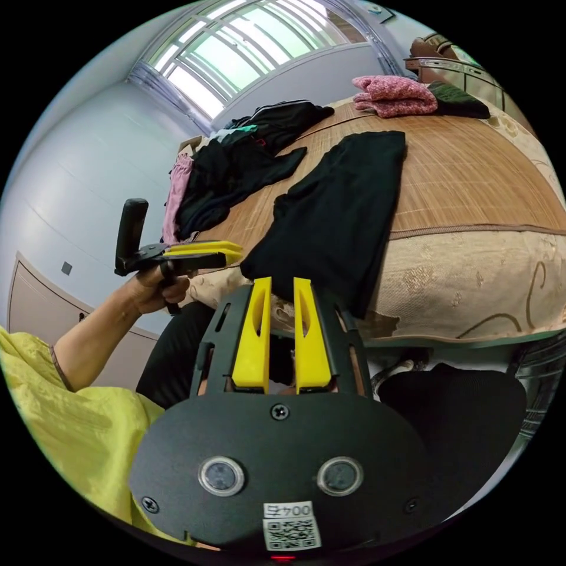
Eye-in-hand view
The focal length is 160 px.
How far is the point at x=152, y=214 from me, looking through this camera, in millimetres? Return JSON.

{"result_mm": 1426}

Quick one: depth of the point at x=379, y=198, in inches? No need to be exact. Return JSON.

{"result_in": 9}

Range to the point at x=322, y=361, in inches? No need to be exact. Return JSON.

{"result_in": 3}

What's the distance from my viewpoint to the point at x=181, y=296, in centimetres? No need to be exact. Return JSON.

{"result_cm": 23}

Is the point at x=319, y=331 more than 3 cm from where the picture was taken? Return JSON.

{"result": true}

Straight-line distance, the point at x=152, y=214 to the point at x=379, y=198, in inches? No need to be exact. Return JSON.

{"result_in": 85}

